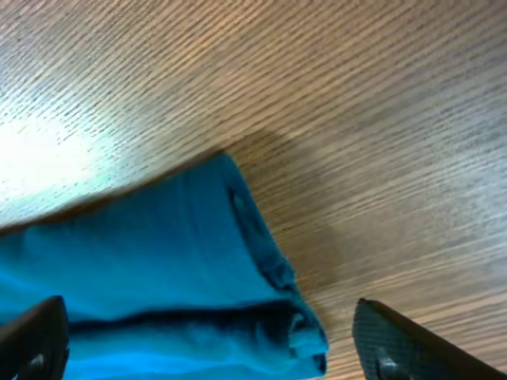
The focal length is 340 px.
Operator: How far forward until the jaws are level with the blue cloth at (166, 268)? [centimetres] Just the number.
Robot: 8.0
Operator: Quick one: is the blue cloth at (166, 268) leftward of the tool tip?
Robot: yes
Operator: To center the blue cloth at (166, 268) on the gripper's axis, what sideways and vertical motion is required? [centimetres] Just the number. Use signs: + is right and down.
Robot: [-2.9, 4.6]
